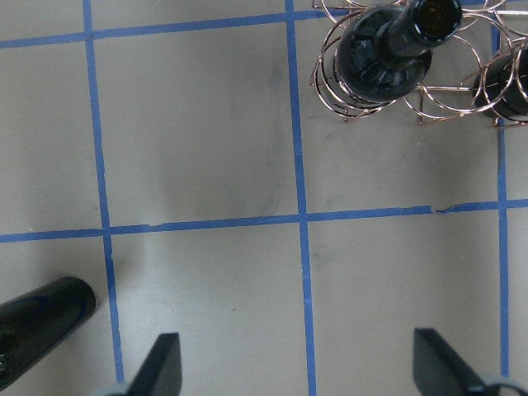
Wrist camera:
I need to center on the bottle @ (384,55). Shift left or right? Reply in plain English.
To center on the bottle @ (384,55), the arm must translate right.
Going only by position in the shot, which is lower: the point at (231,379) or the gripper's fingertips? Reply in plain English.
In the shot, the point at (231,379) appears lower than the gripper's fingertips.
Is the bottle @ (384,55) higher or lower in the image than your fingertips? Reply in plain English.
In the image, the bottle @ (384,55) appears higher than the fingertips.
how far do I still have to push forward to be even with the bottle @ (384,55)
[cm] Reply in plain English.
The axial distance from the jaws to the bottle @ (384,55) is 11.6 cm.
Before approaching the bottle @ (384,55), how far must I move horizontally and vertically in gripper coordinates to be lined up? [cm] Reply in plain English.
To line the gripper up with the bottle @ (384,55) in its own frame, it should move 6.9 cm right and 14.7 cm up.
